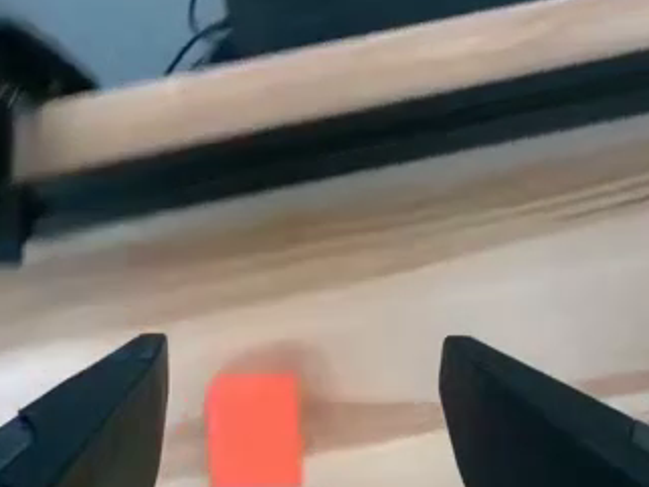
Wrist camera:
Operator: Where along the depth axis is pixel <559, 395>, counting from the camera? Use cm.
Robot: approx. 8.6cm
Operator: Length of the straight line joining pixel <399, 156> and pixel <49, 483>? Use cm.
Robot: approx. 18.6cm
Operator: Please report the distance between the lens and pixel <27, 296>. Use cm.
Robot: approx. 22.7cm
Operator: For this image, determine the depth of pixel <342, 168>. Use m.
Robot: approx. 0.228m
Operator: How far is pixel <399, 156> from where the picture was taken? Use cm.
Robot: approx. 22.9cm
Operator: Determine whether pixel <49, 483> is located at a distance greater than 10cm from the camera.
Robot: no
